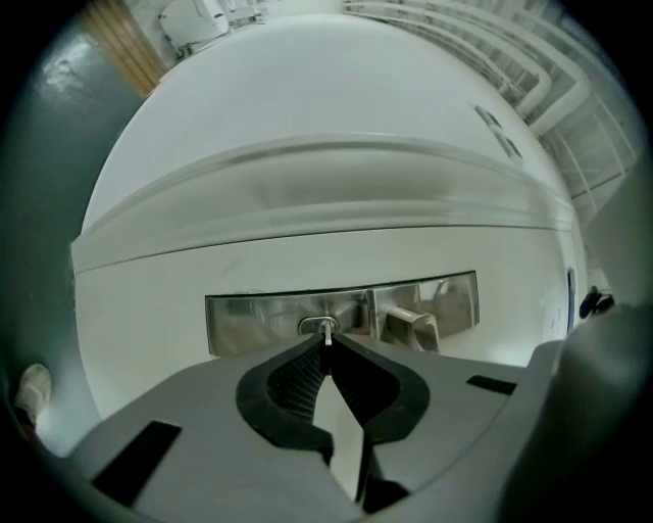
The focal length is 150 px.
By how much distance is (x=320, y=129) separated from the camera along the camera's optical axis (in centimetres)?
14.8

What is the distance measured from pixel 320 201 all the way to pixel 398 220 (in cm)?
8.8

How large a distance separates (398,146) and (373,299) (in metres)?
0.17

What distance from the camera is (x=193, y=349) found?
5.36 inches

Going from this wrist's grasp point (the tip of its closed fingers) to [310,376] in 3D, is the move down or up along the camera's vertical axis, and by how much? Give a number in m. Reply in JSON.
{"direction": "down", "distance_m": 0.020}

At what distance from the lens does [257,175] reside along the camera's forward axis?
0.15 metres

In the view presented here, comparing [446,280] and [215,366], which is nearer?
[215,366]

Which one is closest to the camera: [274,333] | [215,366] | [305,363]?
[215,366]

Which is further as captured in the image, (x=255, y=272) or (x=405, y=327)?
(x=255, y=272)

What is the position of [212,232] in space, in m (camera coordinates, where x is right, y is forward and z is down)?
(-0.133, 0.156, -0.032)

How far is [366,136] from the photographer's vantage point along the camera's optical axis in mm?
147

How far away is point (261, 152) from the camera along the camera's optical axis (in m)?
0.14

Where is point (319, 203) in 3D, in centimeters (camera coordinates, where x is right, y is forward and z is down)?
(-0.7, 15.6, -5.8)

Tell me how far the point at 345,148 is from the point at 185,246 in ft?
0.74

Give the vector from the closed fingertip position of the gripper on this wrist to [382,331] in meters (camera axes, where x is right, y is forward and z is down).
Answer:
(0.042, 0.018, 0.012)

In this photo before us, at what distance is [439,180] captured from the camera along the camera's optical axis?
0.16 m

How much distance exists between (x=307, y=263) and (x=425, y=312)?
0.441 ft

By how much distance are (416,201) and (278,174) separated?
15.9 cm

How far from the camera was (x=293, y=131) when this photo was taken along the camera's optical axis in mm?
149

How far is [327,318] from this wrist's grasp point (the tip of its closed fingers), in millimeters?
27

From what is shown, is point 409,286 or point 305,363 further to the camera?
point 409,286

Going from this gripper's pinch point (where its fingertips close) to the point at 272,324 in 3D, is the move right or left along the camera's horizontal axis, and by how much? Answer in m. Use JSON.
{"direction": "left", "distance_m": 0.060}

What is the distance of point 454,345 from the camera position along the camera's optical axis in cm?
14.3

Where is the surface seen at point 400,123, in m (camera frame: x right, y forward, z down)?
(0.100, 0.156, -0.184)

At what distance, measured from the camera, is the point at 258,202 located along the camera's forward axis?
0.500 feet

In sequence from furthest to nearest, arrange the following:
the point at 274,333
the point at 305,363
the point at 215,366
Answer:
1. the point at 274,333
2. the point at 305,363
3. the point at 215,366

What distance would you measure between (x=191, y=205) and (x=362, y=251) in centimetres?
21.1
